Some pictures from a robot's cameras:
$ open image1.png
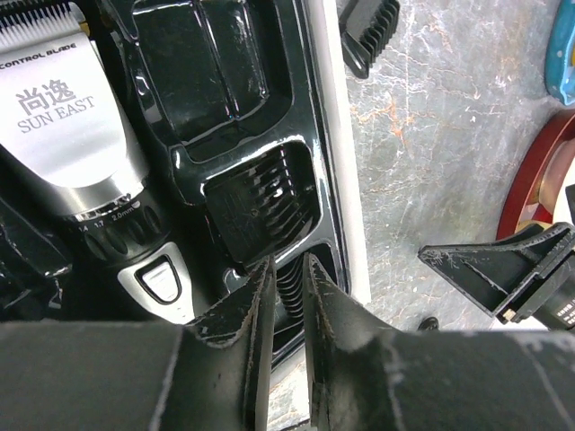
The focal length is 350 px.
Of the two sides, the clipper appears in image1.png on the left.
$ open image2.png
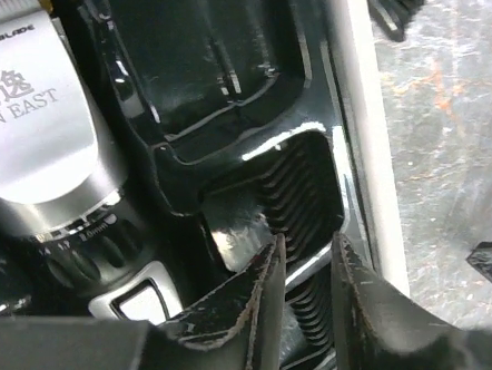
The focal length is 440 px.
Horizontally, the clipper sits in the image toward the left.
